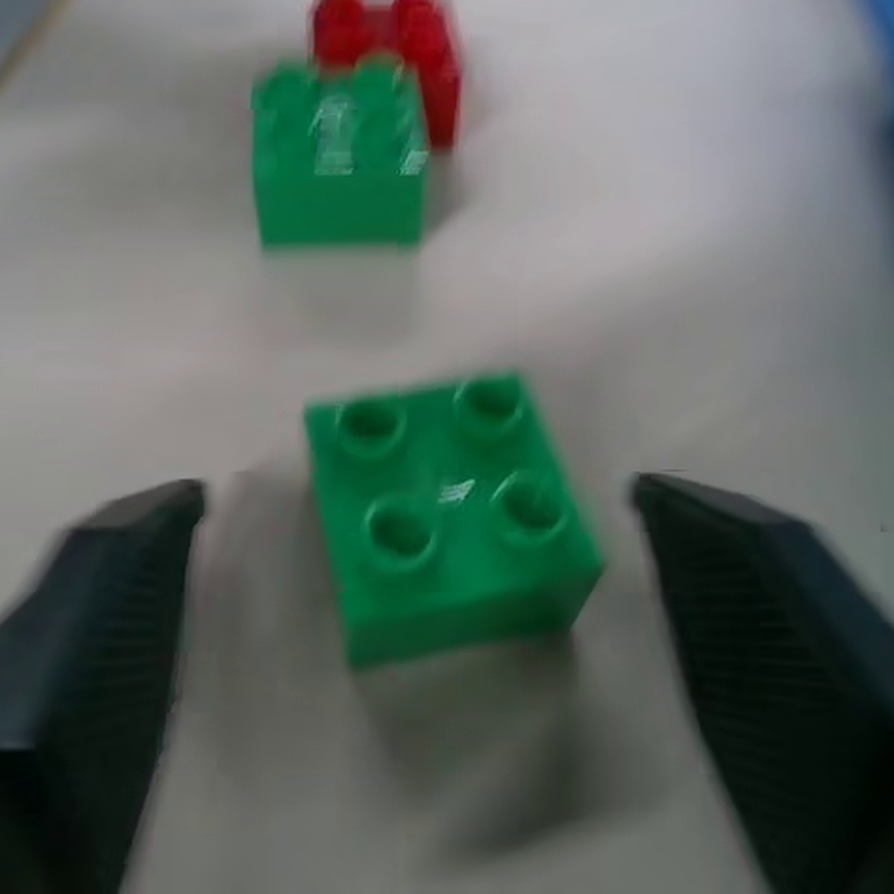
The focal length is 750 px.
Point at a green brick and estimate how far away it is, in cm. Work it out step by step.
Pixel: (455, 525)
Opposite edges: (434, 386), (480, 643)
Size in pixels = √((480 − 434)² + (643 − 386)²) = 261 px
Physical size ≈ 3.4 cm
Distance from the camera = focal length × physical size ÷ size in pixels = 750 × 3.4 ÷ 261 = 9.8 cm
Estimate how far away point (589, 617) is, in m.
0.103
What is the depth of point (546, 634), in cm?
10.1
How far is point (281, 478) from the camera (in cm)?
11.8
